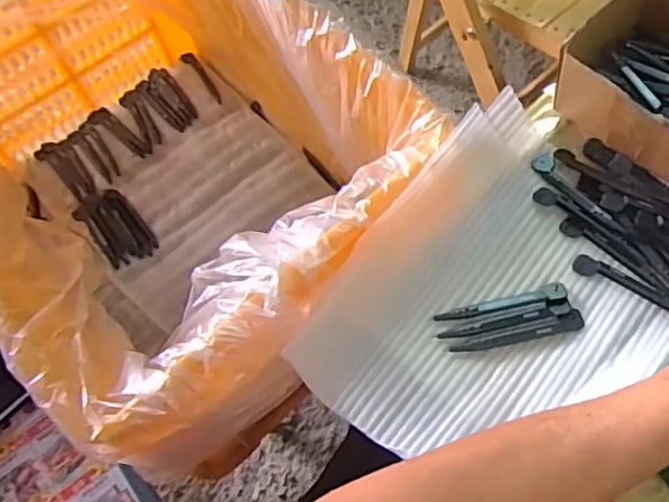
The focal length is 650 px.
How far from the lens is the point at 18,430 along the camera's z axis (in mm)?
720

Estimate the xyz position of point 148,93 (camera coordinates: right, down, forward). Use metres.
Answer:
(-0.228, -0.199, 0.858)

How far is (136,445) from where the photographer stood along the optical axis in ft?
1.485

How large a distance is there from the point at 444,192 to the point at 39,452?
49.4 cm

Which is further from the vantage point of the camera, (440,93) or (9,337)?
(440,93)

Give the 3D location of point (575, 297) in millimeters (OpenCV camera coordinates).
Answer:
(178, 34, 462)

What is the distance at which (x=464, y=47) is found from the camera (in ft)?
3.237

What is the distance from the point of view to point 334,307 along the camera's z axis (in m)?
0.464

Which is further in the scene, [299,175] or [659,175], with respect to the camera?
[299,175]

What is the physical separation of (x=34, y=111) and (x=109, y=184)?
0.396ft

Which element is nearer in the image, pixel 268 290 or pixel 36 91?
pixel 268 290

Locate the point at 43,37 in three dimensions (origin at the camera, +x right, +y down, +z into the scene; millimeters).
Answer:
(-309, -232, 752)

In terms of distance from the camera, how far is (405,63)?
1205 millimetres

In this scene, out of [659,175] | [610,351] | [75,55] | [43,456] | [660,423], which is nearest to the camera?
[660,423]

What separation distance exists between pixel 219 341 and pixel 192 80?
0.504 meters

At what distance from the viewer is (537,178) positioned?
513mm

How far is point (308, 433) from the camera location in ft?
3.250

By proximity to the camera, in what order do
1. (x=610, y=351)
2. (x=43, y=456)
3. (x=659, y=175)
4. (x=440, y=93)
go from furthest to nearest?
1. (x=440, y=93)
2. (x=43, y=456)
3. (x=659, y=175)
4. (x=610, y=351)

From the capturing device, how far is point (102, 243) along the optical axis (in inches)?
30.43

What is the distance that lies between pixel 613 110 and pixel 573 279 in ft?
0.445

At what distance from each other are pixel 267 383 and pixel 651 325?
0.278 metres

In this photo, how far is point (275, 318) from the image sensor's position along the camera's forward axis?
18.04 inches

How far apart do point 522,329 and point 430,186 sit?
4.95 inches
